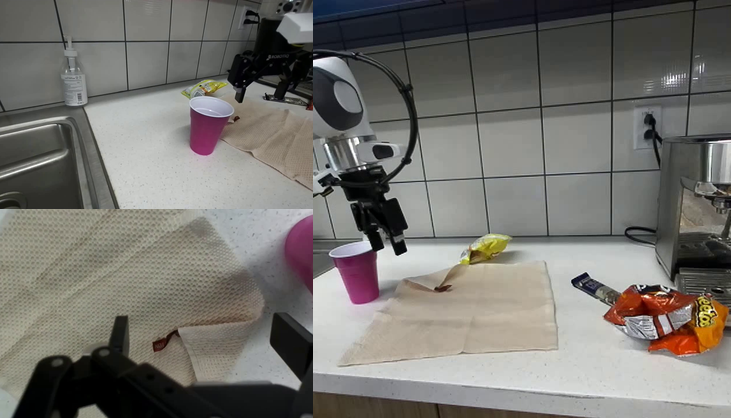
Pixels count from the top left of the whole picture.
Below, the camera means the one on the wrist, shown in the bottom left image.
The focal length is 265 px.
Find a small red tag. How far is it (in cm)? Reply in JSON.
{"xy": [160, 345], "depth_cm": 30.6}
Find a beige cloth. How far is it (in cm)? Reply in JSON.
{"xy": [79, 262], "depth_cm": 28.0}
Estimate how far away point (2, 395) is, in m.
0.383
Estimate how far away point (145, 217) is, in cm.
25.7
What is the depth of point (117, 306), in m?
0.299
